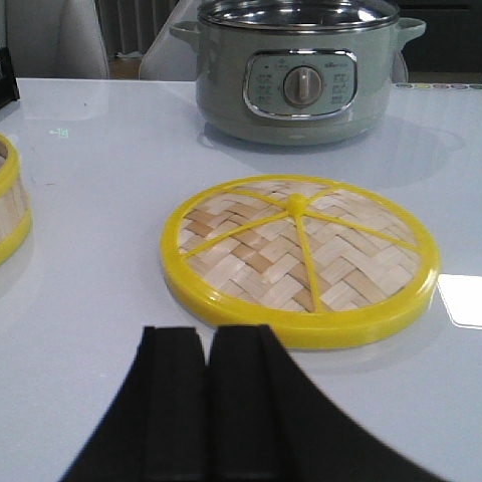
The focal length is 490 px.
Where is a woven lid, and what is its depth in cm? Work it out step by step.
Pixel: (315, 258)
Edge pixels: (168, 220), (429, 298)
Apparent size = sqrt((429 - 168)^2 + (298 - 220)^2) = 272 px
Real size: about 21.3 cm
Depth = focal length * real size / apparent size = 490 * 21.3 / 272 = 38.4 cm
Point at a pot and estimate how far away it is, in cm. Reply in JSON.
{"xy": [295, 70], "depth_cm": 52.1}
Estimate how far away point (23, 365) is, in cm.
32.2
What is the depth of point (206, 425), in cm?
8.3
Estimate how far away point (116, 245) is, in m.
0.435
